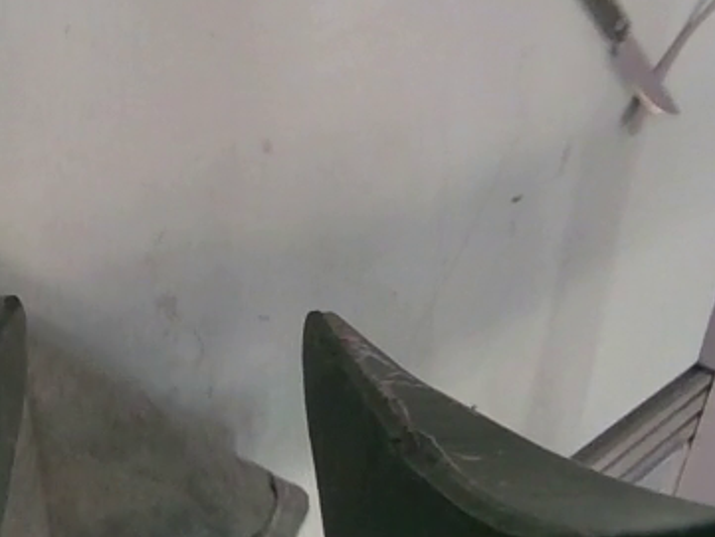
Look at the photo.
**Question:** Depth reading at the surface at [706, 18]?
a) 268 mm
b) 589 mm
c) 181 mm
d) 397 mm
**Answer:** b)

**Question:** camera to the surface at [246, 448] distance pls
a) 390 mm
b) 597 mm
**Answer:** a)

**Question:** So how far away from us is the surface at [280, 199] in this picture?
a) 235 mm
b) 344 mm
**Answer:** b)

**Question:** The surface at [244, 407]: less than 700 mm from camera?
a) No
b) Yes
**Answer:** b)

